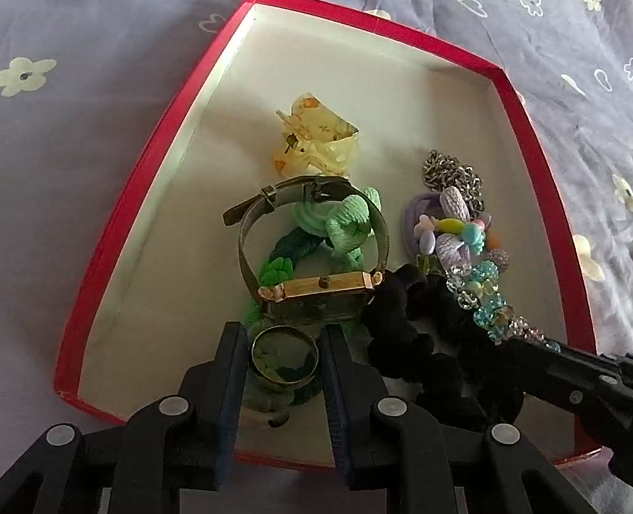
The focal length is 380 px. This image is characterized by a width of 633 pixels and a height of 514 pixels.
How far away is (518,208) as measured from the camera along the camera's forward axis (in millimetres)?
211

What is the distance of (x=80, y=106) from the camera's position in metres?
0.162

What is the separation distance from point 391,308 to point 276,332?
0.041 meters

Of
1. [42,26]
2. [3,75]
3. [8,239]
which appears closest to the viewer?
[8,239]

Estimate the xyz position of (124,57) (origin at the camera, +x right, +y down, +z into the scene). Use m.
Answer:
(-0.116, -0.122, 0.188)

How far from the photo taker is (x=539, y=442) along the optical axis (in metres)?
0.135

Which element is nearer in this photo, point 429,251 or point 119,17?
point 429,251

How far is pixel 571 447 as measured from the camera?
0.134 meters

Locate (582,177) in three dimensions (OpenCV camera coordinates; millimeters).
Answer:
(225, -63, 256)

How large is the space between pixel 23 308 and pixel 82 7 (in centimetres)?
23.6

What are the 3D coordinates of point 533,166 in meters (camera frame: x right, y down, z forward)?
(0.142, -0.056, 0.213)

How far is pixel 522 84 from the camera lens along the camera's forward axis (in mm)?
299

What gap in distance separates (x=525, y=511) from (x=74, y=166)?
0.648 feet

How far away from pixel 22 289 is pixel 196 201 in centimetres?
8.3

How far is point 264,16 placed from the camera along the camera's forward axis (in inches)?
9.53

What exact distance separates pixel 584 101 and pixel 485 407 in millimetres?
378

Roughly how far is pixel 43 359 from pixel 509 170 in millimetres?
274

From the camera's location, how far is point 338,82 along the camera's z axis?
0.747 feet

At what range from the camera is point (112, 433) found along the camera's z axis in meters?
0.071

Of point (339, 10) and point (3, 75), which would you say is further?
point (339, 10)

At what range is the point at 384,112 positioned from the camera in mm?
224

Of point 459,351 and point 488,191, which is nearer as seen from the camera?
point 459,351

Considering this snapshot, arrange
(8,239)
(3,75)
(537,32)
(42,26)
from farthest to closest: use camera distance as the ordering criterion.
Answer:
(537,32) > (42,26) > (3,75) > (8,239)
